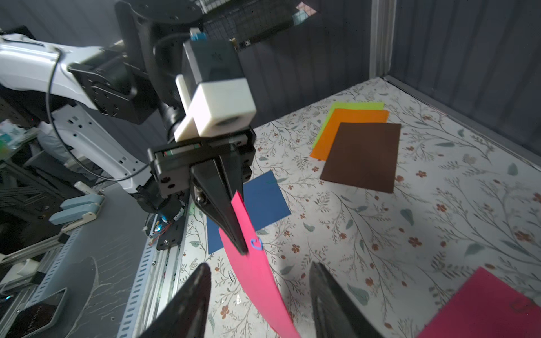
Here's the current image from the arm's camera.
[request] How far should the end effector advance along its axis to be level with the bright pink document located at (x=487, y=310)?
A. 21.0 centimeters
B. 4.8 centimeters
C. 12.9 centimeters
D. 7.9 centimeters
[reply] D
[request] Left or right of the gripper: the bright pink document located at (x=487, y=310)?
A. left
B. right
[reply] B
